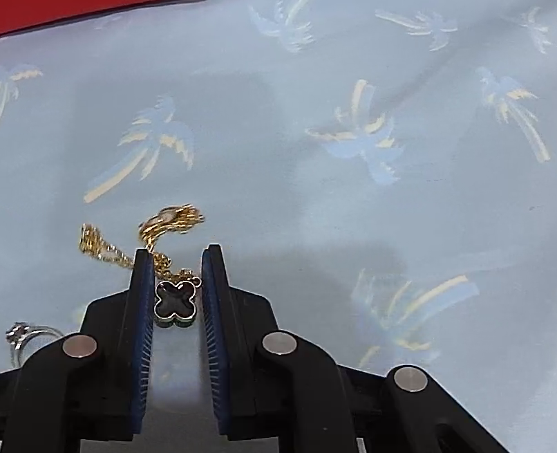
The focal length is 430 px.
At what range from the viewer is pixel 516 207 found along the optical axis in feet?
0.509

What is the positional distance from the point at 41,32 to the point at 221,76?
0.406 ft

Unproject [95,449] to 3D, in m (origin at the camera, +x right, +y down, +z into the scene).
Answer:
(-0.049, 0.068, 0.106)

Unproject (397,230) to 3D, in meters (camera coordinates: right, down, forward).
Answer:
(0.042, 0.002, 0.149)

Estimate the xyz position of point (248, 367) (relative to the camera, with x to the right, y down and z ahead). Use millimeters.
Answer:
(-5, 27, 80)

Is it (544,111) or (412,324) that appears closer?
(412,324)

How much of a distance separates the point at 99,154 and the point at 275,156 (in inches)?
2.84

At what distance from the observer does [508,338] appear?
12.8 cm

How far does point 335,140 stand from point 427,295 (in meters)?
0.071

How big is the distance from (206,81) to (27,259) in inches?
4.38

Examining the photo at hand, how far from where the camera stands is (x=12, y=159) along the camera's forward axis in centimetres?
16.0

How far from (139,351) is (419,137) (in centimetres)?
13.8

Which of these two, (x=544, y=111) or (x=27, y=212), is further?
(x=544, y=111)

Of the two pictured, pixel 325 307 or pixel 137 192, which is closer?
pixel 325 307

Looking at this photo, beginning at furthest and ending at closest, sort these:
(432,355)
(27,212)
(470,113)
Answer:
(470,113), (27,212), (432,355)

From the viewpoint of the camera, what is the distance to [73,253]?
0.139m

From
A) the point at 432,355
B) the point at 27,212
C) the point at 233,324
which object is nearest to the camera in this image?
the point at 233,324

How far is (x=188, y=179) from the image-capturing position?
0.158 meters

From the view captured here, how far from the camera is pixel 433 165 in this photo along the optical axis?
16.4cm

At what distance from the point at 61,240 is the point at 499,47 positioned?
23.7 centimetres

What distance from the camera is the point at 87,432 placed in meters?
0.066

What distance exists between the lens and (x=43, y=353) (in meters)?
0.071

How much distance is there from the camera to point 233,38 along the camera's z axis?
202mm
